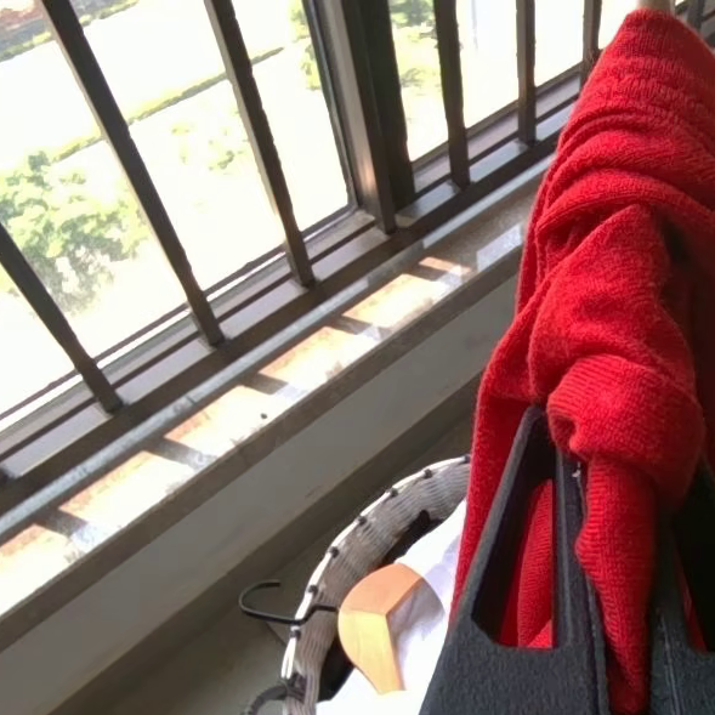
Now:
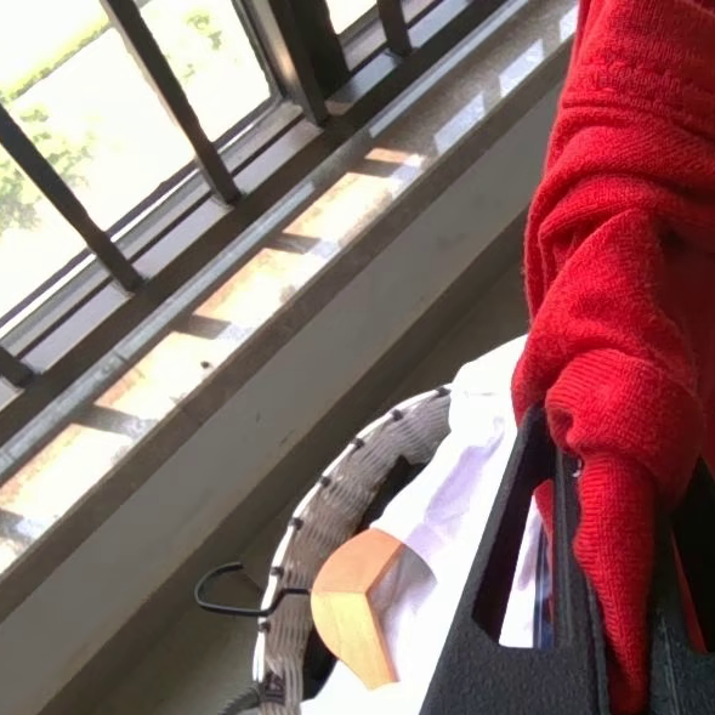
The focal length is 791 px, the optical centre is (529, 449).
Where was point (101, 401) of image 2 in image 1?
[170, 435]
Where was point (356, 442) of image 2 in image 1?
[391, 491]
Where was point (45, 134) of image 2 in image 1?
[176, 214]
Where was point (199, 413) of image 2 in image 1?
[251, 456]
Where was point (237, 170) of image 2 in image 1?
[315, 259]
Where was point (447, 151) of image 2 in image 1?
[488, 266]
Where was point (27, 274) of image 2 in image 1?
[132, 322]
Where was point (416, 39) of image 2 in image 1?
[475, 175]
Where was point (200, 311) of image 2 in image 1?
[265, 371]
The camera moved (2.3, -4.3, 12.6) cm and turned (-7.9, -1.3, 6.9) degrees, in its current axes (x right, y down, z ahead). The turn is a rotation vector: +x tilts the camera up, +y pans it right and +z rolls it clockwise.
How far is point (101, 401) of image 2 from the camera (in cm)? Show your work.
Match in image 1: (170, 435)
Lens distortion: small
Corrected for the turn = (170, 435) rotated by (7.9, 1.3, -6.9) degrees = (183, 368)
Shift in x = 183 - 101 = 82 px
Pixels from centre = 183 - 529 = -346 px
Depth = (focal length · move right - pixels from centre · move ahead) / shift = (791 · 2.3 - (-346) · 12.6) / 82 = (1819.3 - (-4359.6)) / 82 = 6178.9 / 82 = 75.4 cm
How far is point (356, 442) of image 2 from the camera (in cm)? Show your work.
Match in image 1: (391, 491)
Lens distortion: small
Corrected for the turn = (391, 491) rotated by (7.9, 1.3, -6.9) degrees = (409, 397)
Shift in x = 409 - 356 = 53 px
Pixels from centre = 409 - 529 = -120 px
Depth = (focal length · move right - pixels from centre · move ahead) / shift = (791 · 2.3 - (-120) · 12.6) / 53 = (1819.3 - (-1512)) / 53 = 3331.3 / 53 = 62.9 cm
